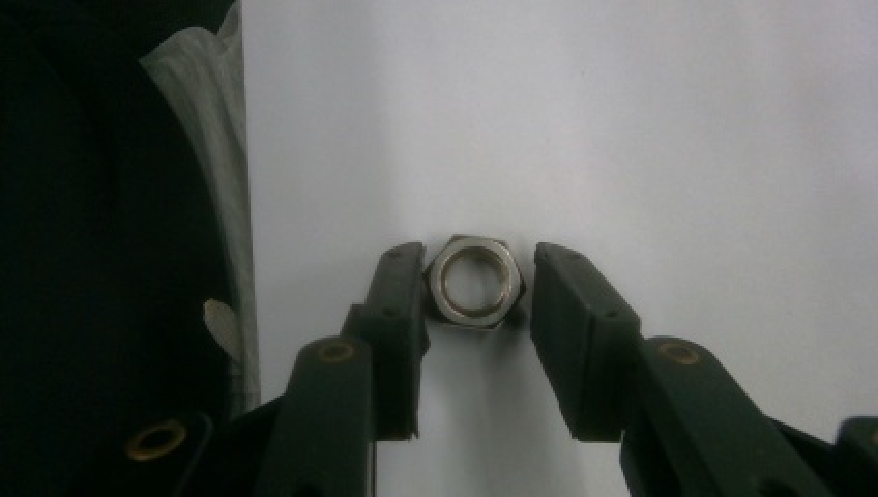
The camera sees the large nut at a depth of 9.0 centimeters.
The estimated width of the large nut is 1.7 centimeters.
